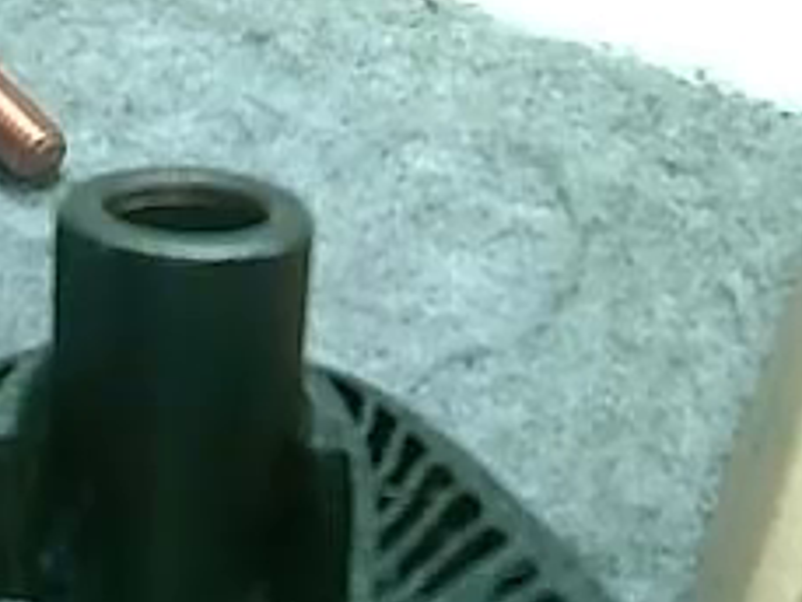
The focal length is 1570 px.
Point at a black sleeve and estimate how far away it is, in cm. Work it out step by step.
Location: (176, 313)
Edge pixels: (50, 426), (311, 448)
Size in the image = √((311 - 50)² + (448 - 426)²) = 262 px
True size ≈ 2.0 cm
Distance = focal length × true size / size in the image = 1570 × 2.0 / 262 = 12.0 cm
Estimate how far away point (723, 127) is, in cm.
25.3
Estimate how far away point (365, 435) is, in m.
0.119
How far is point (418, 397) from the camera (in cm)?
21.5
